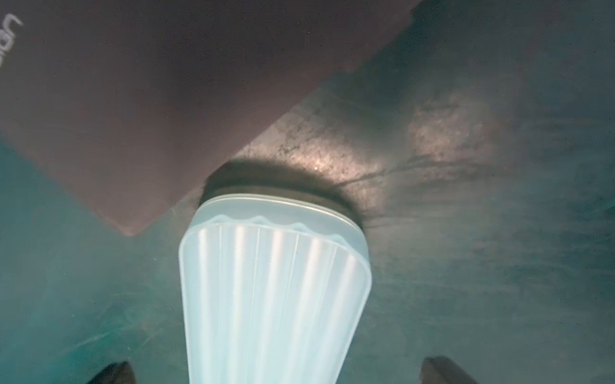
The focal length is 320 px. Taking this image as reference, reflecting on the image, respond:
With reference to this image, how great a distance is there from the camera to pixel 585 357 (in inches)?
6.57

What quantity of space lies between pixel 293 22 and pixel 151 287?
0.135 metres

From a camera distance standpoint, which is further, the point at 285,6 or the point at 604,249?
the point at 604,249

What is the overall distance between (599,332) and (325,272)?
0.135 meters

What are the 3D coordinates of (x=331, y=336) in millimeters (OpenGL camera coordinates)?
(9, -58, -135)

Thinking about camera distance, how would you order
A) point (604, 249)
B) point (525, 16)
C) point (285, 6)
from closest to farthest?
point (285, 6) → point (525, 16) → point (604, 249)

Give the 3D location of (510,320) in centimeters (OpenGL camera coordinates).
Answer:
(9.3, -5.6, -15.7)

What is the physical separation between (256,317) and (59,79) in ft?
0.348

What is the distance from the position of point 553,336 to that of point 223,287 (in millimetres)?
156

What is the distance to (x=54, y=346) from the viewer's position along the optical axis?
181 millimetres

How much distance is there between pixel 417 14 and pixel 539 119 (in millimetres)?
52

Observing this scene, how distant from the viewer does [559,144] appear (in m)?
0.117

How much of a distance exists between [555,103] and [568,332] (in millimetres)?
108

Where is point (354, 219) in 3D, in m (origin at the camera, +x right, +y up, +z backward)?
(0.018, -0.010, -0.132)

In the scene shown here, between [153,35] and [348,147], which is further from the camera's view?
[348,147]

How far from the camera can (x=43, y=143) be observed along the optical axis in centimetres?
9.0

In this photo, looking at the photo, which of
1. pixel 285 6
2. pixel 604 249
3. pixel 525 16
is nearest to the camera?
pixel 285 6

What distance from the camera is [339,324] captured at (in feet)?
0.431

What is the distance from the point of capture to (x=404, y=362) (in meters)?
0.175

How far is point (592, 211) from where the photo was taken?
0.128 meters

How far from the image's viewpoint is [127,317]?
164 mm

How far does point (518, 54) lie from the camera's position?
0.339ft
